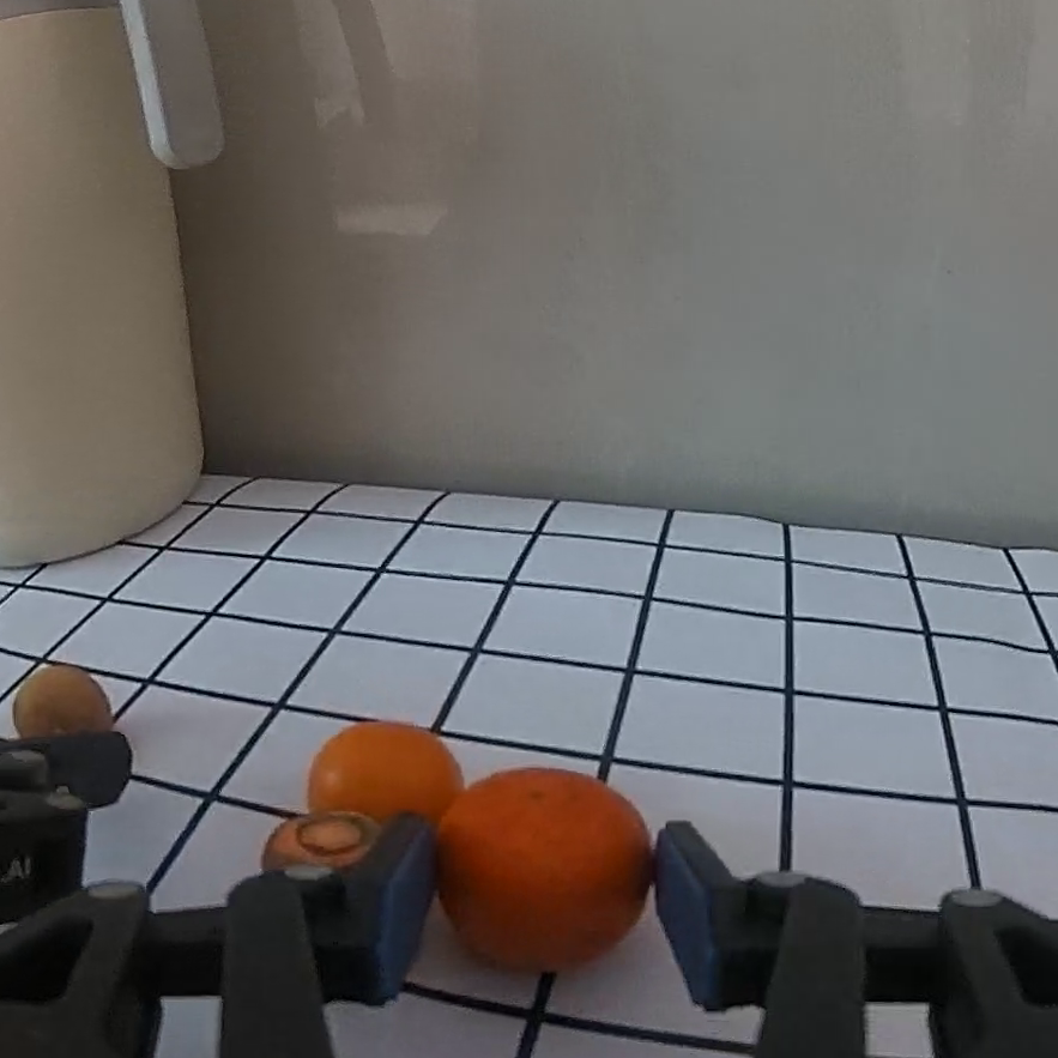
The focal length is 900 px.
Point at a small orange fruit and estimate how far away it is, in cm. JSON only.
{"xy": [544, 860], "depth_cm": 13.5}
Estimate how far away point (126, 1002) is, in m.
0.070
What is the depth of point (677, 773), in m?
0.226
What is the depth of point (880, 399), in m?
0.331
